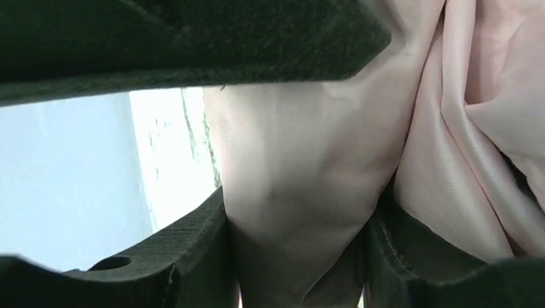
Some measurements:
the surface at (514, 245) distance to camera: 9.4 cm.
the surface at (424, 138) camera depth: 9.9 cm.
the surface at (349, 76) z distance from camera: 8.3 cm.
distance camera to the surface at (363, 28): 7.4 cm.
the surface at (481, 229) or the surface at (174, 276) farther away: The surface at (481, 229).
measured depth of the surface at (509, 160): 9.0 cm.
